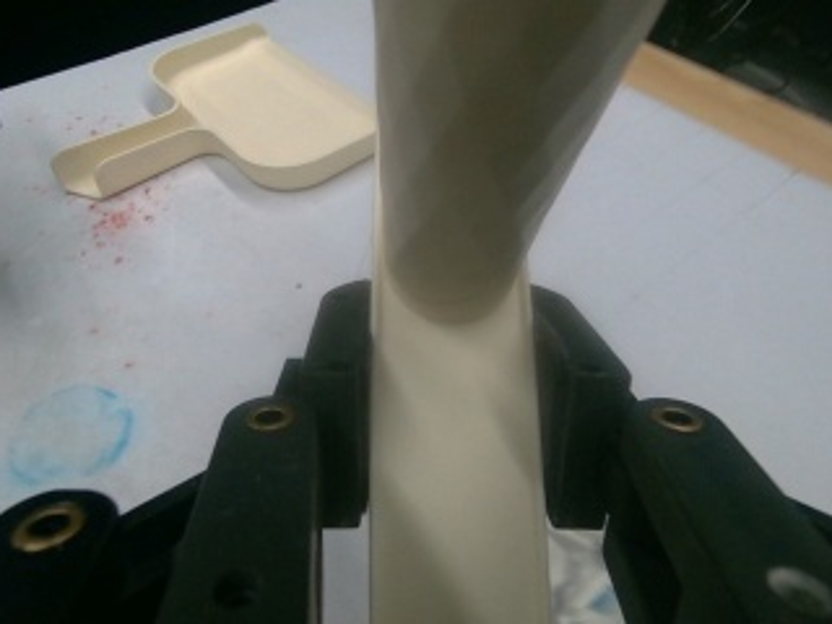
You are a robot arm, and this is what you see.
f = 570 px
Along its longest axis, the handle located at (x=126, y=157) measures 3 in.
